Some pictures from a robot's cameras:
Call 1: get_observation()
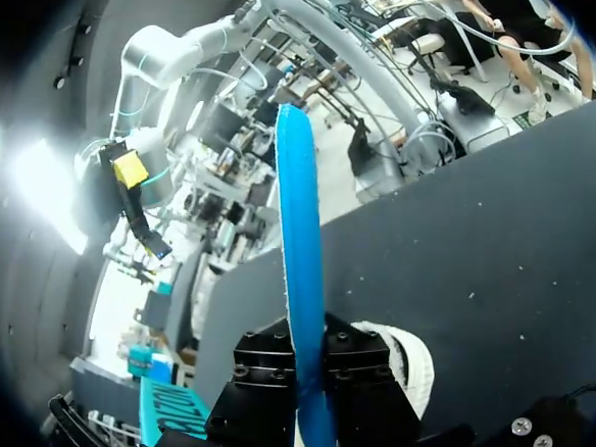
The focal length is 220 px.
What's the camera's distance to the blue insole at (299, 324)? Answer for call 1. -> about 7.5 centimetres
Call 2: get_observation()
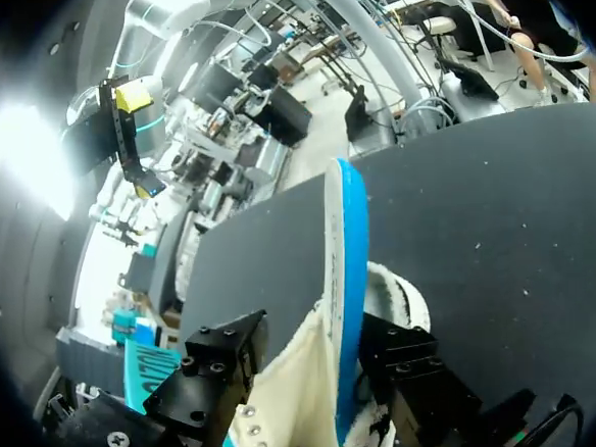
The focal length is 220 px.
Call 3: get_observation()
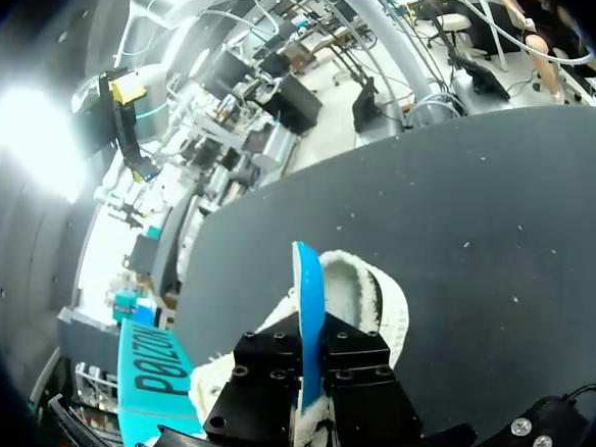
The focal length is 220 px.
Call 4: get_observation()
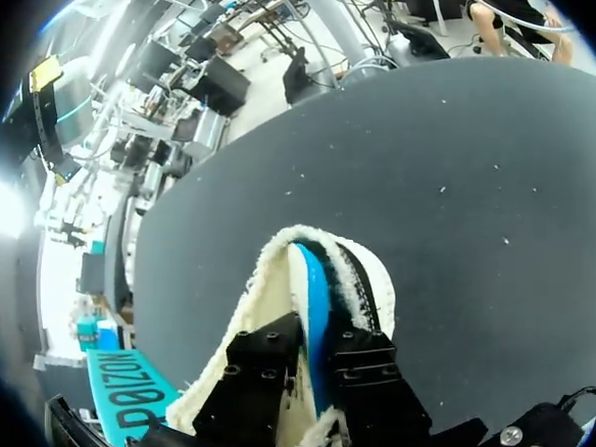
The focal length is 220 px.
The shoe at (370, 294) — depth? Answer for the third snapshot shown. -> about 10.7 centimetres
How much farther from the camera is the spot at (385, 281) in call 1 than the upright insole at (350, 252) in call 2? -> 10.9 centimetres
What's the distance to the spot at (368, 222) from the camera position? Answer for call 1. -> about 23.7 centimetres
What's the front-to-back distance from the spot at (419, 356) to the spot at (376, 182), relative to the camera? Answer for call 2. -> about 15.5 centimetres
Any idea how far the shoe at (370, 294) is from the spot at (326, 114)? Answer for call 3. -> about 225.7 centimetres
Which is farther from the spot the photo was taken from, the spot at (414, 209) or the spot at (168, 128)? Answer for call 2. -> the spot at (168, 128)
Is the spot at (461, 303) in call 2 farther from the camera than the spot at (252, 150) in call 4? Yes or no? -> no
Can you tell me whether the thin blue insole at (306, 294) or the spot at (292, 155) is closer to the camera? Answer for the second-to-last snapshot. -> the thin blue insole at (306, 294)
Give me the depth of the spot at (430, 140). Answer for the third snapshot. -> about 17.1 centimetres
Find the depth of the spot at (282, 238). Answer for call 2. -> about 30.0 centimetres
